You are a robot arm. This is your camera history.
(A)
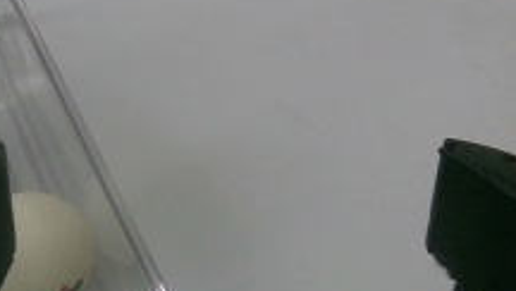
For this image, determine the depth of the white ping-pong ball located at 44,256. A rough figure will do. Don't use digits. six inches
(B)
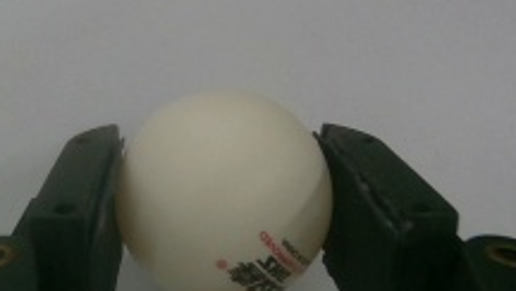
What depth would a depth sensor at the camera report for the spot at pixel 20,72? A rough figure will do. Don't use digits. six inches
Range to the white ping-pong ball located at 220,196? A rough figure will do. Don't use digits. three inches
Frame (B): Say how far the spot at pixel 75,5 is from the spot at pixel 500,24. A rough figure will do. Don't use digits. six inches
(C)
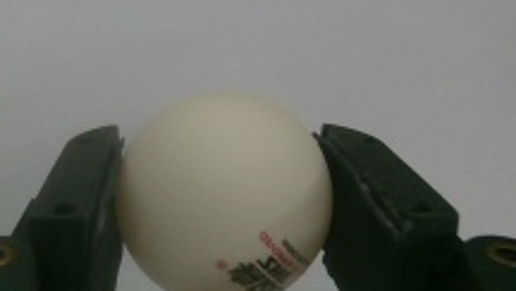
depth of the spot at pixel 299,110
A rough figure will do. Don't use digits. eleven inches
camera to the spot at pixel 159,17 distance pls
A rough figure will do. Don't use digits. eleven inches
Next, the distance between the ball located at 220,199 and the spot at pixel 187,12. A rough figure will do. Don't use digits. nine inches
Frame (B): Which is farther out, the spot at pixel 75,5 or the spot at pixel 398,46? the spot at pixel 398,46
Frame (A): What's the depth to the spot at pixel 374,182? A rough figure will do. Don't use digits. nine inches
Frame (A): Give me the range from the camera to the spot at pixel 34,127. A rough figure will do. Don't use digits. eight inches
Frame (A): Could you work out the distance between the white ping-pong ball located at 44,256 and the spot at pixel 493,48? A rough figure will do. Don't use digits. ten inches
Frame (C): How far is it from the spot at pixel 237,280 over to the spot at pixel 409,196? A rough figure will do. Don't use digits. one inch
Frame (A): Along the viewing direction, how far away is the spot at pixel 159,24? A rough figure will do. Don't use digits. ten inches
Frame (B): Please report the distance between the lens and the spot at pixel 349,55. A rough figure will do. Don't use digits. seven inches
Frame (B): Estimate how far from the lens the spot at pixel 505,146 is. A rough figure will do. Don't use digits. seven inches
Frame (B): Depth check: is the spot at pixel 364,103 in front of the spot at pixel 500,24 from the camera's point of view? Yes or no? yes
